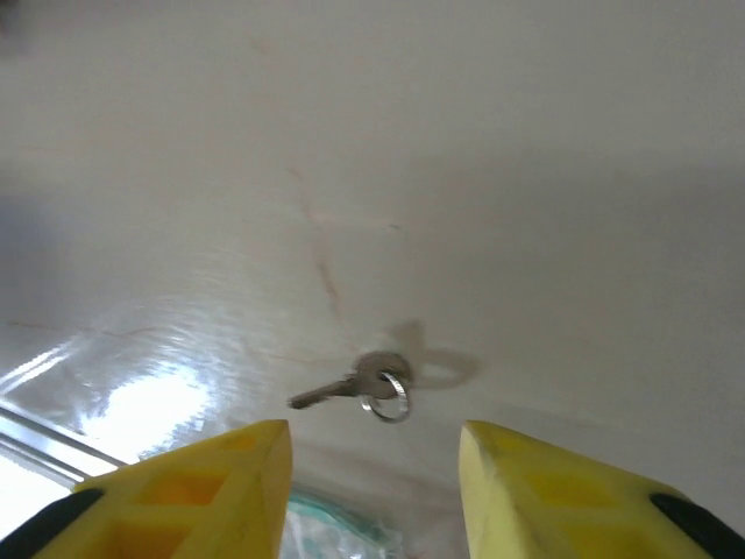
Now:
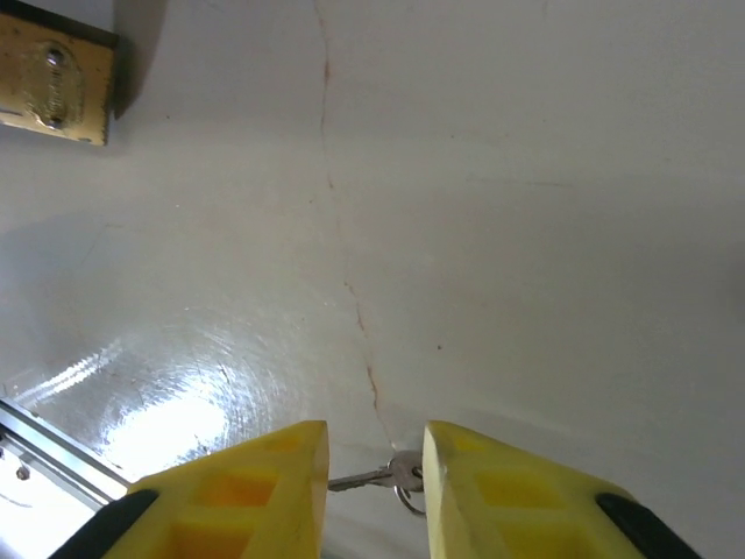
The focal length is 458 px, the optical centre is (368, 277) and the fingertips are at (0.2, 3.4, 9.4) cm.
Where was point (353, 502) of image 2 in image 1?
[316, 420]
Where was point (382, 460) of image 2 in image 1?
[345, 368]
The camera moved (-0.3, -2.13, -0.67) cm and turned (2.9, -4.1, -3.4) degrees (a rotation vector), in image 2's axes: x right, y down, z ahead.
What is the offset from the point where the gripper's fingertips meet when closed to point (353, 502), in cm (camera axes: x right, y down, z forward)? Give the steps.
In image 1: (316, 420)
Lens distortion: small
With the camera's turn undone = (316, 420) rotated by (-2.9, 4.1, 3.4) degrees = (339, 442)
Shift in y = 442 - 502 = -60 px
Pixels from centre = 442 - 277 = 165 px
Depth = (focal length · move down - pixels from centre · move ahead) / shift = (458 · (-2.13) - 165 · (-0.67)) / (-60) = (-975.54 - (-110.55)) / (-60) = -864.99 / (-60) = 14.4 cm
Right of the camera = (x - centre x) · depth / focal length = (353 - 368) · 14.4 / 458 = -0.5 cm
Down from the camera = (y - centre y) · depth / focal length = (502 - 277) · 14.4 / 458 = 7.1 cm
From the fingertips = (right, down, depth) - fingertips = (-0.5, 7.1, 14.4) - (0.2, 3.4, 9.4) = (-0.7, 3.7, 5.0) cm
If I closed now, would that point be between the fingertips? no
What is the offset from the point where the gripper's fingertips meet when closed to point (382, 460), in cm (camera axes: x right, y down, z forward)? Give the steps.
In image 1: (345, 368)
Lens distortion: small
With the camera's turn undone = (345, 368) rotated by (-2.9, 4.1, 3.4) degrees = (372, 392)
Shift in y = 392 - 460 = -68 px
Pixels from centre = 392 - 277 = 115 px
Depth = (focal length · move down - pixels from centre · move ahead) / shift = (458 · (-2.13) - 115 · (-0.67)) / (-68) = (-975.54 - (-77.05)) / (-68) = -898.49 / (-68) = 13.2 cm
Right of the camera = (x - centre x) · depth / focal length = (382 - 368) · 13.2 / 458 = 0.4 cm
Down from the camera = (y - centre y) · depth / focal length = (460 - 277) · 13.2 / 458 = 5.3 cm
From the fingertips = (right, down, depth) - fingertips = (0.4, 5.3, 13.2) - (0.2, 3.4, 9.4) = (0.2, 1.9, 3.8) cm
If I closed now, would that point be between the fingertips? no
